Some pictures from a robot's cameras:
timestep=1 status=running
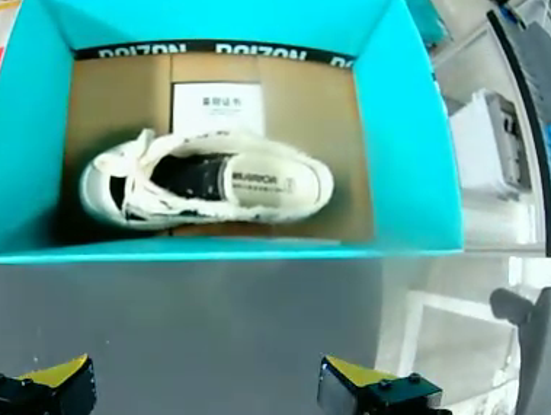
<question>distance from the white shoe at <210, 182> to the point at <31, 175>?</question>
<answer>18.3 centimeters</answer>
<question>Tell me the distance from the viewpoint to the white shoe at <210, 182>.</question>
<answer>25.9 centimeters</answer>
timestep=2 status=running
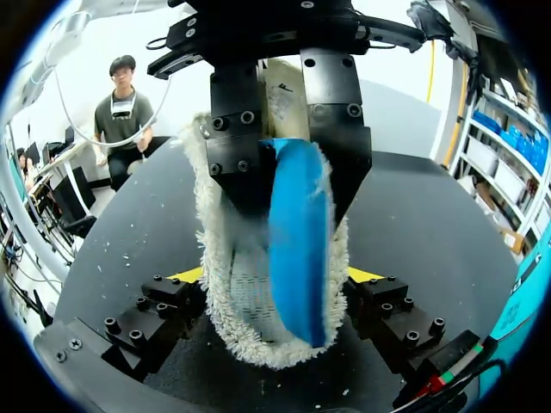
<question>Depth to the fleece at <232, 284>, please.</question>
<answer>7.1 centimeters</answer>
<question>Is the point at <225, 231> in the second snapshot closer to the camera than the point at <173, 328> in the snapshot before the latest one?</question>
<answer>yes</answer>
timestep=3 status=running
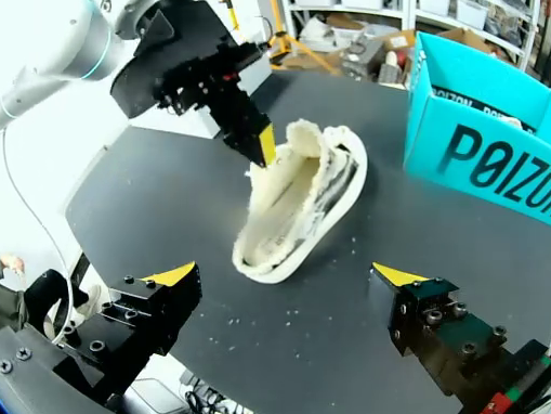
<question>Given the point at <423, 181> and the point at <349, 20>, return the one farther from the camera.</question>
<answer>the point at <349, 20></answer>
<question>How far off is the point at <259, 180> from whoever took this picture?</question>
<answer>27.7 centimeters</answer>
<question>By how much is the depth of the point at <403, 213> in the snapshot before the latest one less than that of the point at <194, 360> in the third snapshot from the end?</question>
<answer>13.9 centimeters</answer>
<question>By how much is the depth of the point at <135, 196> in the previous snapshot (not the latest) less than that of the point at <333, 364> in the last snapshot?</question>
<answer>3.2 centimeters</answer>
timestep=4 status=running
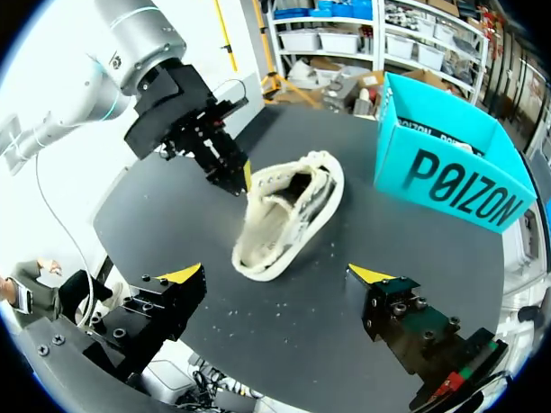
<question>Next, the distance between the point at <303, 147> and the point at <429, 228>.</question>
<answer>33.6 centimeters</answer>
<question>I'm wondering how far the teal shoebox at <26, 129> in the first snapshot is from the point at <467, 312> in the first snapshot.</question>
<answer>68.1 centimeters</answer>
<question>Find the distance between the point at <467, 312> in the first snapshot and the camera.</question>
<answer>45.2 centimeters</answer>
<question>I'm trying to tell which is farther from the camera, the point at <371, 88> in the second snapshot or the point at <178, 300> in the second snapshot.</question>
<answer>the point at <371, 88> in the second snapshot</answer>
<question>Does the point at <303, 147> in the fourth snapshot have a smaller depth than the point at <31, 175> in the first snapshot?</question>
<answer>no</answer>
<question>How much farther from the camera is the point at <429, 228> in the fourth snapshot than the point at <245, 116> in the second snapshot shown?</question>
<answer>21.2 centimeters</answer>
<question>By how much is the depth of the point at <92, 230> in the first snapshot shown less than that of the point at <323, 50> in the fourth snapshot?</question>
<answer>117.2 centimeters</answer>
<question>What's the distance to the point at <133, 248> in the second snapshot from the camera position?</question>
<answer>13.0 centimeters</answer>
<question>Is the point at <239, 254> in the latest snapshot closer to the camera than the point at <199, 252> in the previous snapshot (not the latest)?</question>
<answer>yes</answer>
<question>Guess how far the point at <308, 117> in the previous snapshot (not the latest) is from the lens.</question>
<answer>44.1 centimeters</answer>
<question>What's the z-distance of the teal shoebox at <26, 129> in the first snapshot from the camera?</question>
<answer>22.1 centimeters</answer>
